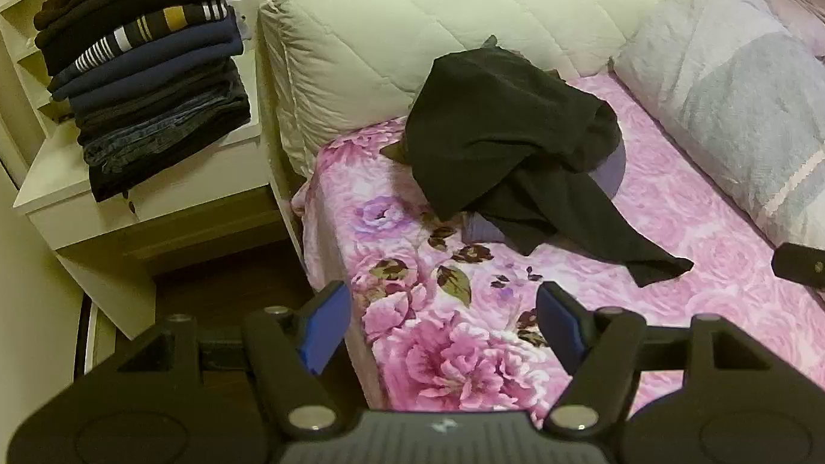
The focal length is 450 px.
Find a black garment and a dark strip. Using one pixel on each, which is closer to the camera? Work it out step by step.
Black garment: pixel (507, 143), depth ≈ 66.8 cm
Dark strip: pixel (84, 328), depth ≈ 96.8 cm
Compare the depths: 66.8 < 96.8
Answer: black garment
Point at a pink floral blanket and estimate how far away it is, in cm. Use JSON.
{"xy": [444, 317], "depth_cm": 60.4}
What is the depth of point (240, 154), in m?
0.799
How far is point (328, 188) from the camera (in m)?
0.834
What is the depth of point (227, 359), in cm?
8.1
